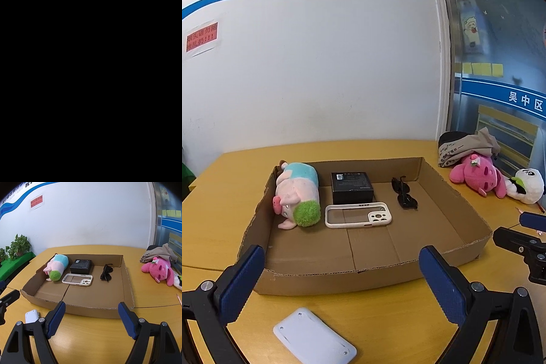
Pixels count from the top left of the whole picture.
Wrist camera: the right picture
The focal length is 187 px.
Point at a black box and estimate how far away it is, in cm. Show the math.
Pixel: (352, 187)
Endpoints: (331, 188), (372, 187)
Span in the image = sqrt((372 - 331)**2 + (188 - 187)**2) = 41 px
Physical span ~ 10.2 cm
Depth = focal length * physical span / span in the image = 187 * 10.2 / 41 = 46.5 cm
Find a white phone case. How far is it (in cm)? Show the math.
Pixel: (358, 215)
Endpoints: (324, 217), (390, 213)
Span in the image = sqrt((390 - 324)**2 + (217 - 213)**2) = 66 px
Physical span ~ 15.6 cm
Depth = focal length * physical span / span in the image = 187 * 15.6 / 66 = 44.2 cm
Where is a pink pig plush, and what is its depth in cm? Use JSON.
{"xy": [298, 193], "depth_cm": 37.4}
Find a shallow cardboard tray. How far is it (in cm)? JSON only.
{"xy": [333, 278], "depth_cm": 22.5}
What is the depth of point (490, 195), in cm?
50.7
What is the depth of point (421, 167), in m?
0.54
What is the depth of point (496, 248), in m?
0.32
